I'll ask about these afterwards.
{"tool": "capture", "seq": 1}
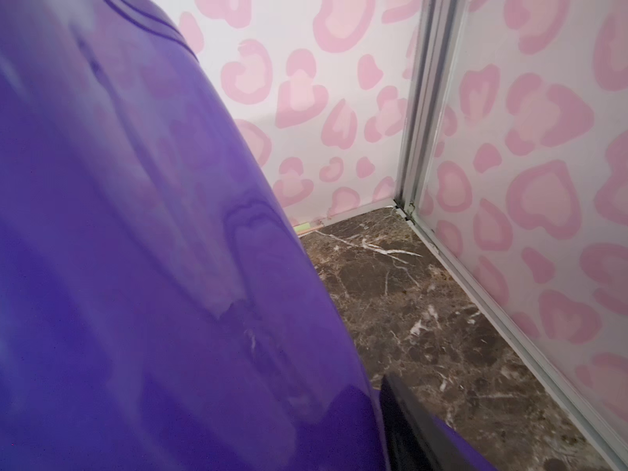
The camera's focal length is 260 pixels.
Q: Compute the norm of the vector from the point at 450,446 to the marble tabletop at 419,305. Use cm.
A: 27.0
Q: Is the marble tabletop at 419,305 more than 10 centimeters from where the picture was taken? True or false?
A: True
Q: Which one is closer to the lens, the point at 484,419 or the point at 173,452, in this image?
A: point at 173,452
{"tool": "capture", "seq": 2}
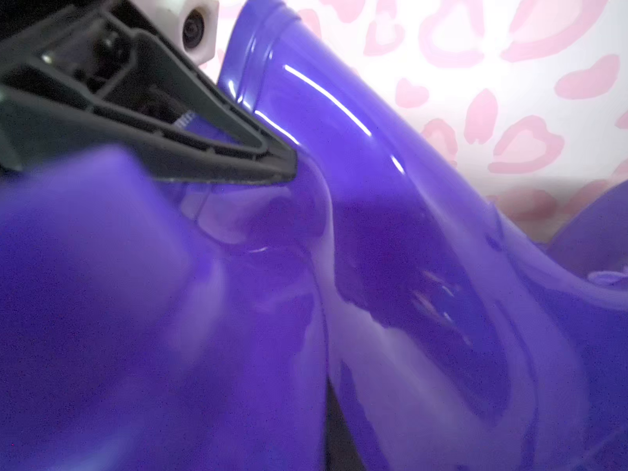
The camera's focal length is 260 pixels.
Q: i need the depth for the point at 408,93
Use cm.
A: 30.5
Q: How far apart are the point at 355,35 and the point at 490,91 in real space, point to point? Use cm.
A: 15.0
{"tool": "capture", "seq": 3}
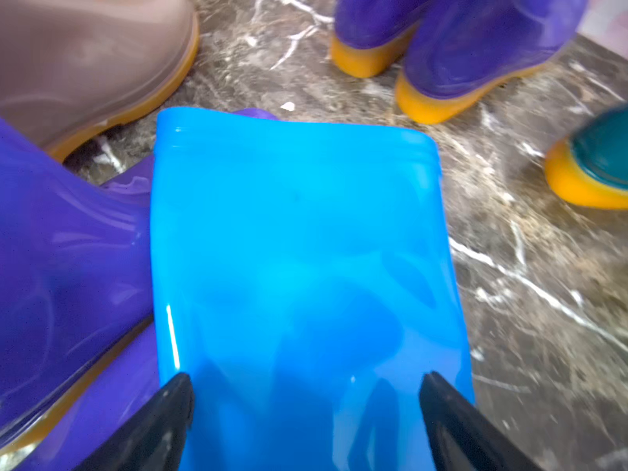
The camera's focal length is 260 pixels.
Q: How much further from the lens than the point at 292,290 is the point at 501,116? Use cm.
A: 14.0
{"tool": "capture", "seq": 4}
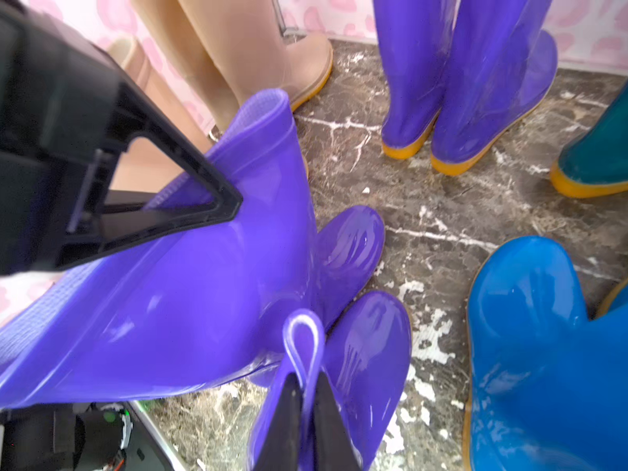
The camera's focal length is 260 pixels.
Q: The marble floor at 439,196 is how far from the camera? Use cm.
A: 37.4
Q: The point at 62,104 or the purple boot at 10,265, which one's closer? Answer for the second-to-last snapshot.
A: purple boot at 10,265
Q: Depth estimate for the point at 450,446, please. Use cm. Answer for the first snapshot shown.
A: 6.5
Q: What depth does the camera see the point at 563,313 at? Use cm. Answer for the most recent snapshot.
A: 24.9
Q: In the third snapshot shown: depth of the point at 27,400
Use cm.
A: 10.2
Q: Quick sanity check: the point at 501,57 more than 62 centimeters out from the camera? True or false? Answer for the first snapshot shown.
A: False
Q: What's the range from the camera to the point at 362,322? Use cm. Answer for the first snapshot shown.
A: 30.9
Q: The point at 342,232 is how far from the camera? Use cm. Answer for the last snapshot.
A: 34.1
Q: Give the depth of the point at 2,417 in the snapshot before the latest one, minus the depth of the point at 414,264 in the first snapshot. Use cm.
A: -25.9
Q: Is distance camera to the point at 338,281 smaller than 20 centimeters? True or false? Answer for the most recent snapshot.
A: False
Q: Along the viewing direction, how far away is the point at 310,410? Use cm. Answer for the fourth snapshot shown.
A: 7.6
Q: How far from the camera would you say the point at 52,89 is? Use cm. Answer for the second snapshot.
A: 6.0
